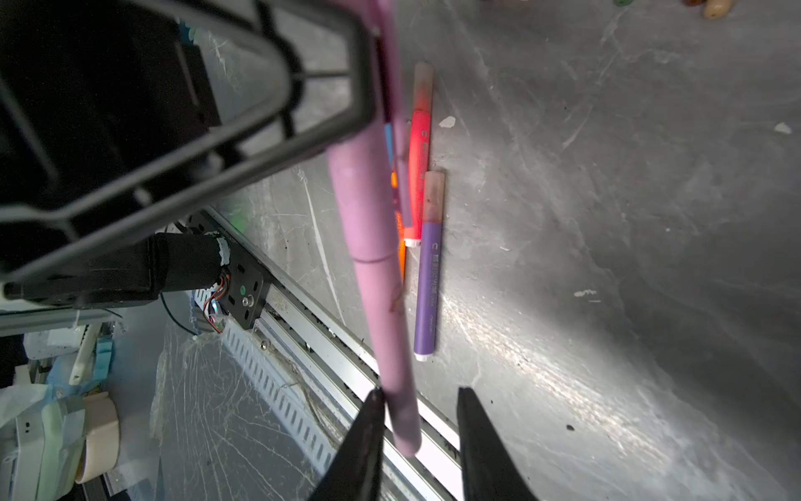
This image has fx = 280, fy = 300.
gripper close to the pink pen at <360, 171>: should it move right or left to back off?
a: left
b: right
b
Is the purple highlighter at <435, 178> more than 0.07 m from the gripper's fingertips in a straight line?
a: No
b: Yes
b
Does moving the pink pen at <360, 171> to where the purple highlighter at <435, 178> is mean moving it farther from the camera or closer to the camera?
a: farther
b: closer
a
